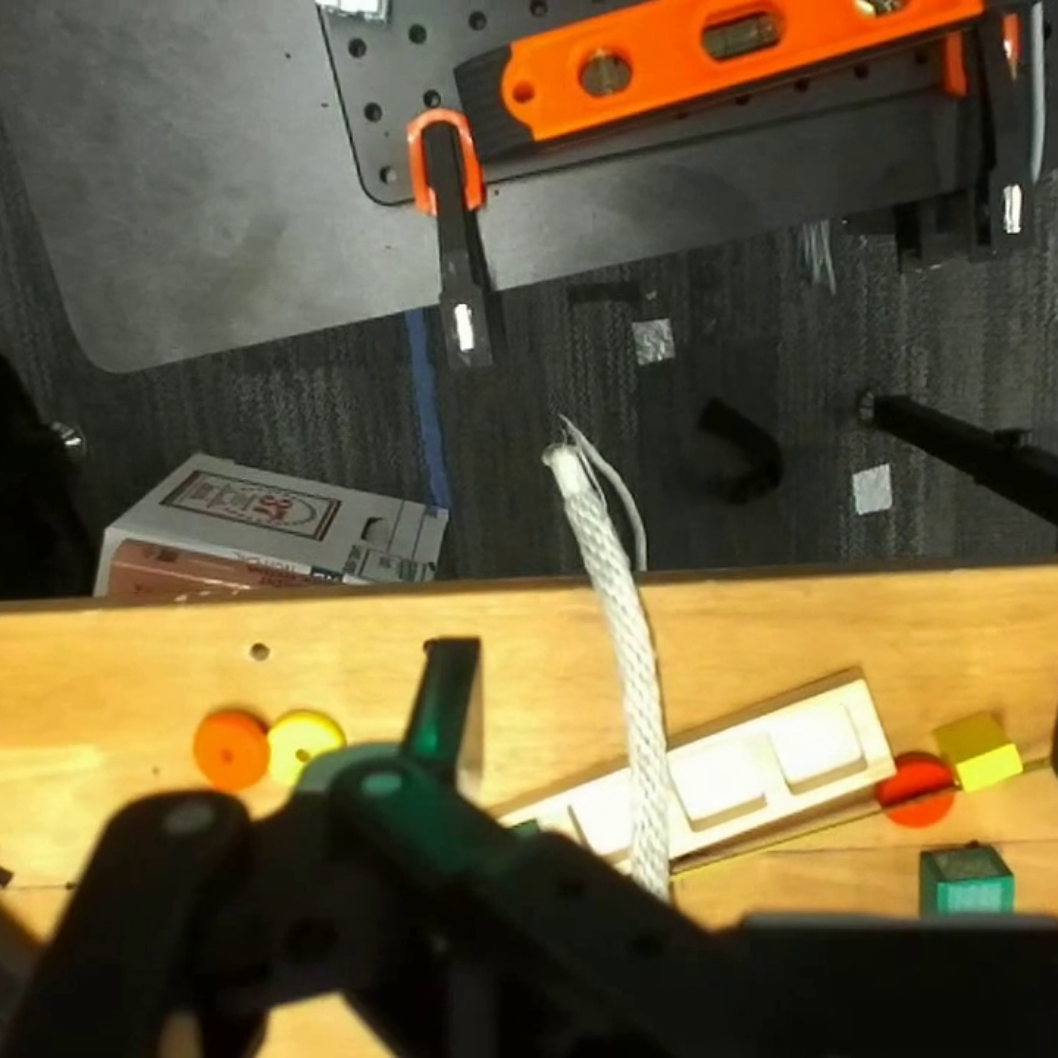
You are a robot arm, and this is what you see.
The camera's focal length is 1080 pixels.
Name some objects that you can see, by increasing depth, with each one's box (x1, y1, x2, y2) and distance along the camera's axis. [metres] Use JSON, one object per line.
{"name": "orange tool handle", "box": [501, 0, 985, 143], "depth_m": 0.431}
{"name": "orange tool handle", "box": [942, 13, 1024, 98], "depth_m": 0.450}
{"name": "white braided rope", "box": [544, 445, 673, 899], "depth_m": 0.479}
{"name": "yellow block", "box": [935, 713, 1023, 792], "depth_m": 0.489}
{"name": "orange disc", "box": [192, 710, 270, 792], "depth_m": 0.499}
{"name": "yellow disc", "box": [267, 711, 345, 786], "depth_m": 0.503}
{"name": "green cube", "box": [920, 843, 1014, 917], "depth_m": 0.509}
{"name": "red disc", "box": [876, 751, 955, 829], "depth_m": 0.512}
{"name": "cardboard box", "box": [94, 454, 448, 597], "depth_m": 1.231}

